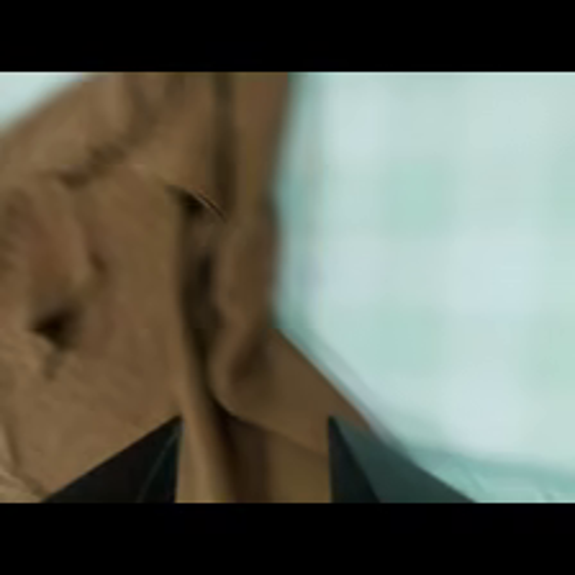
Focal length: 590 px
Question: Depth estimate for the surface at (432, 180), please.
Answer: 0.279 m

Question: What's the camera's distance to the surface at (530, 178)?
Answer: 0.253 m

Question: How far into the scene is the surface at (342, 478), counting from the camera?
Answer: 0.176 m

